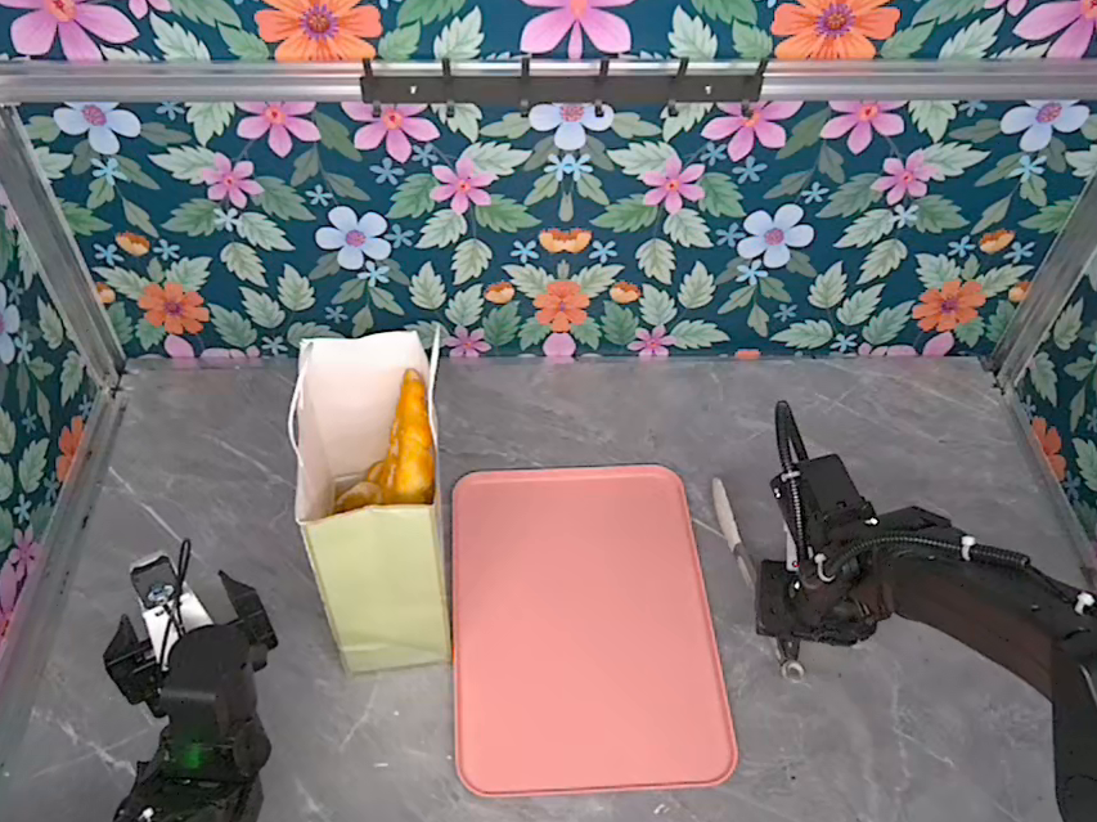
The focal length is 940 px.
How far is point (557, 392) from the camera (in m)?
1.211
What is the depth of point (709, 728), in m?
0.921
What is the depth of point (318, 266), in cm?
115.8
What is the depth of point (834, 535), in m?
0.729
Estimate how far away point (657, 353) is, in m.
1.258
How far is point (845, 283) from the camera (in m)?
1.178
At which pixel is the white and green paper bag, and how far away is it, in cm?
(381, 573), 83.4 cm
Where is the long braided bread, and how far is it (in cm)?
(405, 474), 89.3 cm
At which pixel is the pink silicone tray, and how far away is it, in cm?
(588, 648), 97.2 cm
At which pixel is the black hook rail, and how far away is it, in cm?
(445, 89), 94.0 cm
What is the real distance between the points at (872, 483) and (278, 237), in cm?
77.9
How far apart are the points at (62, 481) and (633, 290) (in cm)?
75.3
